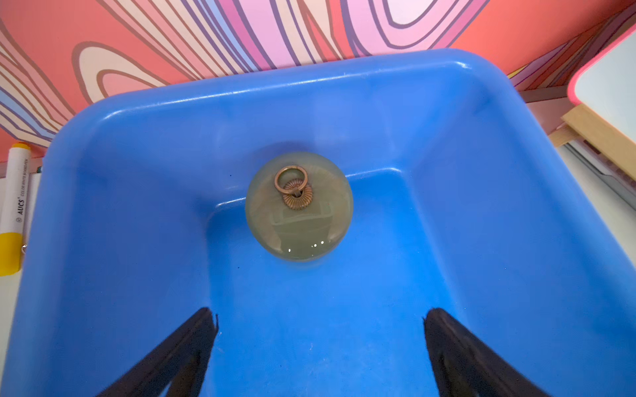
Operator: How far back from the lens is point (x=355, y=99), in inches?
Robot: 7.0 in
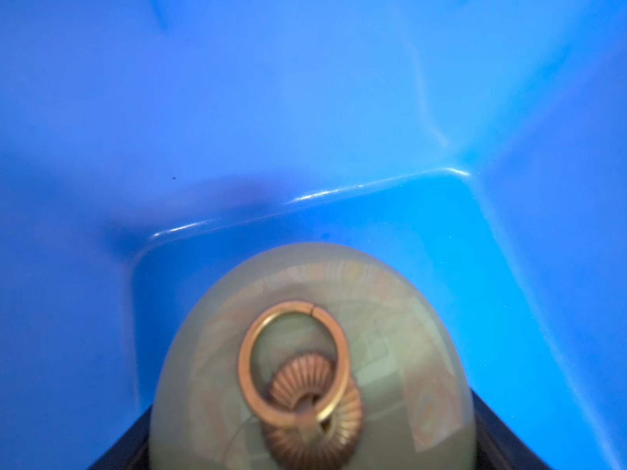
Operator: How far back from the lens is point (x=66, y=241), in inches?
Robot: 4.7 in
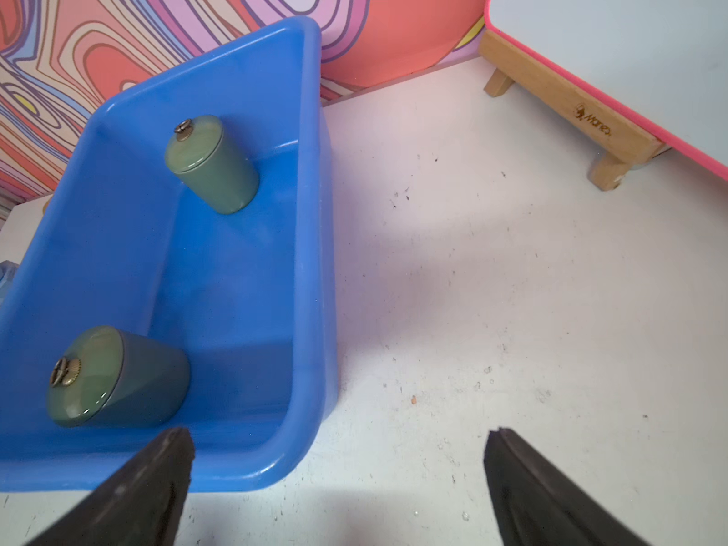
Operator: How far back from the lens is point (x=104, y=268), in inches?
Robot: 13.3 in
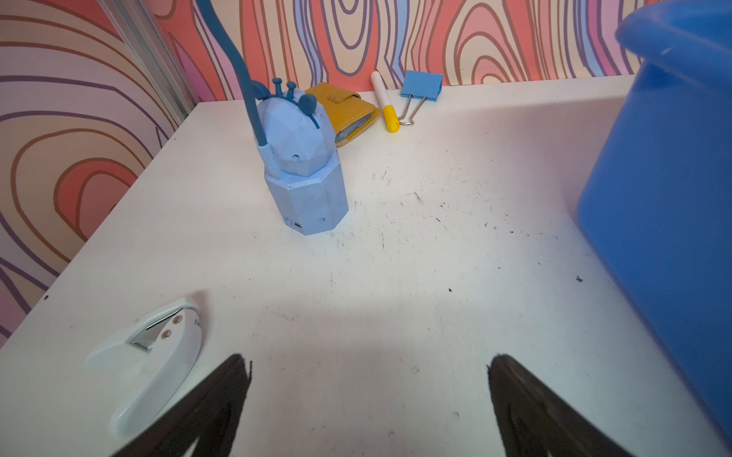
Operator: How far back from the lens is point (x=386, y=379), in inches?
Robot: 6.0 in
